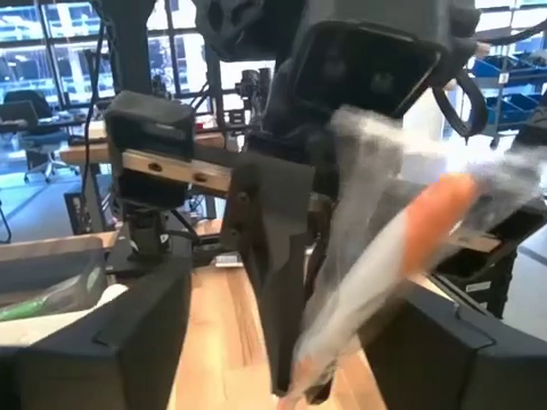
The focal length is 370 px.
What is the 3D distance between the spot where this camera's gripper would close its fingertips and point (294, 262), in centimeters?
2.1

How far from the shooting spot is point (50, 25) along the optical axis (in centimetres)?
339.9

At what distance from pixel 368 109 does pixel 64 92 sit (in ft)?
13.611

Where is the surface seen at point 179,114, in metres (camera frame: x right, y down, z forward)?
(-0.038, -0.036, 0.146)

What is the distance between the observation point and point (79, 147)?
1.692 m

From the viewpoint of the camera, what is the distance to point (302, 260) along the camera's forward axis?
13.0cm

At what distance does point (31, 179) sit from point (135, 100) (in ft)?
13.169

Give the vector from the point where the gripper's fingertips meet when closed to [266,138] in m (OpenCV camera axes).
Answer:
(-0.004, -0.048, 0.048)

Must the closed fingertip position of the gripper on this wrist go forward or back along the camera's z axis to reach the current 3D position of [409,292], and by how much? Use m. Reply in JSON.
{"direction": "back", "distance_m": 0.028}

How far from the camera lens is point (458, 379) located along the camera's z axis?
64 mm

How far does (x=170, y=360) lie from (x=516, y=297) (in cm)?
216.3

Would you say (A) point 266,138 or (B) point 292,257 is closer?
(B) point 292,257

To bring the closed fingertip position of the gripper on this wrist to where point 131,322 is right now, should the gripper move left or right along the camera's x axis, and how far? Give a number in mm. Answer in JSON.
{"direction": "left", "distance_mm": 25}

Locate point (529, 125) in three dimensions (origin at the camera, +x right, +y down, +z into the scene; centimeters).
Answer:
(39.1, -12.2, 59.9)

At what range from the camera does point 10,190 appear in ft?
11.027

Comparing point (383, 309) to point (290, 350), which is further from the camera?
point (290, 350)

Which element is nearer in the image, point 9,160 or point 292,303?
point 292,303

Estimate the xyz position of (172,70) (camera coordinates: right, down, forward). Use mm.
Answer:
(-876, -1169, 3136)

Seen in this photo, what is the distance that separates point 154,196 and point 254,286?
70 mm

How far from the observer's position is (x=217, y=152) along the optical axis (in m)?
0.168

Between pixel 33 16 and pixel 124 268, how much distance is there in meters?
4.043

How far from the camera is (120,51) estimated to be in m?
0.422

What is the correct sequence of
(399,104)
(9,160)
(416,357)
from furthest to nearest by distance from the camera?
(9,160), (399,104), (416,357)

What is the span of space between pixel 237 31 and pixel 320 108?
0.328 ft

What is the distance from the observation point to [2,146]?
3300mm

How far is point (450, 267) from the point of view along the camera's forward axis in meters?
0.198

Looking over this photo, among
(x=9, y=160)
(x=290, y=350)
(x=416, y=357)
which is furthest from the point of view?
(x=9, y=160)
